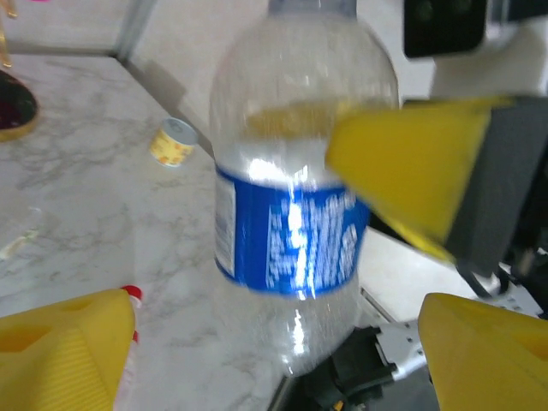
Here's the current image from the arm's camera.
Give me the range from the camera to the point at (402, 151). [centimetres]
8.5 centimetres.
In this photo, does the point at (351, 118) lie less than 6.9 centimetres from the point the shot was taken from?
No.
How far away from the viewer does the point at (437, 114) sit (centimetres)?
8.3 centimetres.
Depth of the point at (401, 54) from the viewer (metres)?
0.580 metres.
